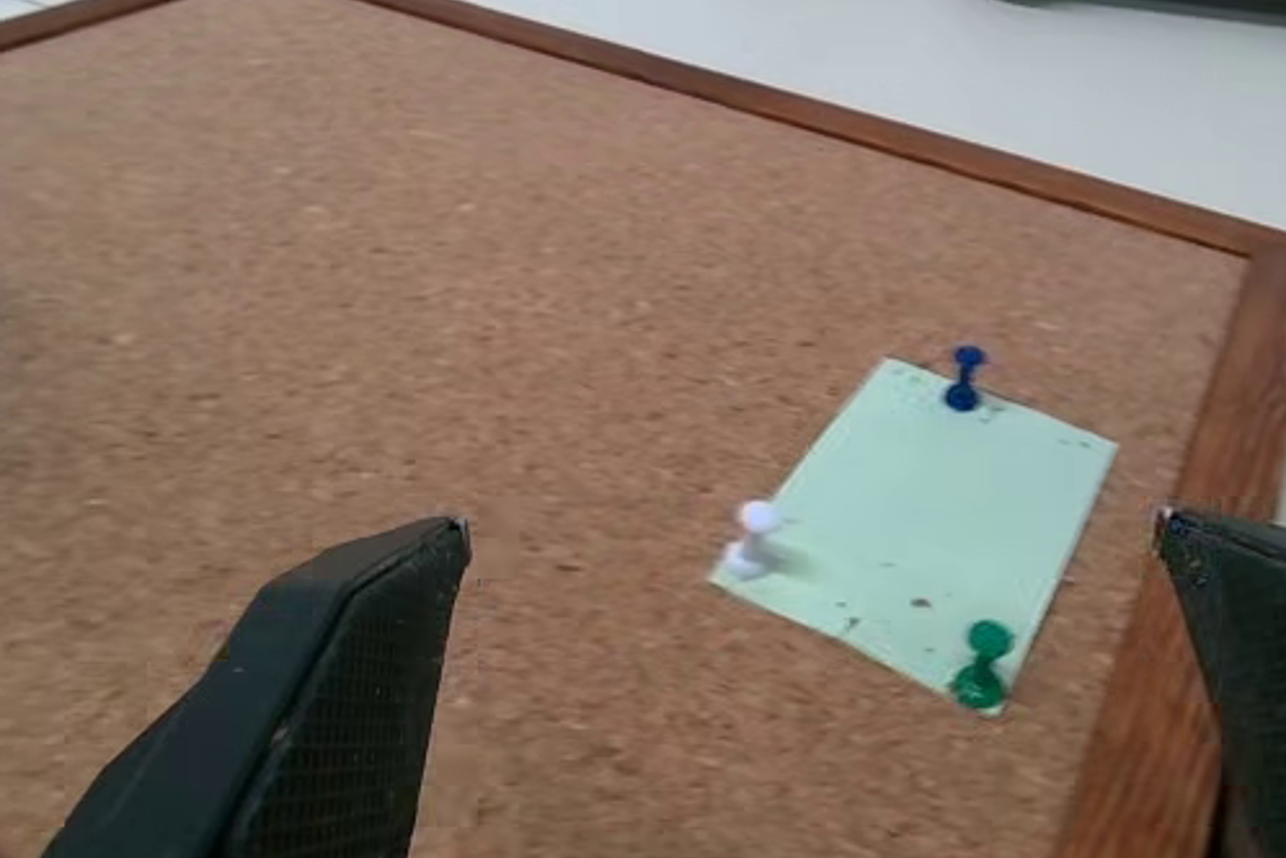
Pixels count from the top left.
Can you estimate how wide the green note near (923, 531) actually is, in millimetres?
50 millimetres.

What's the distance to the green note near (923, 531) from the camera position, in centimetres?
17.8 centimetres.

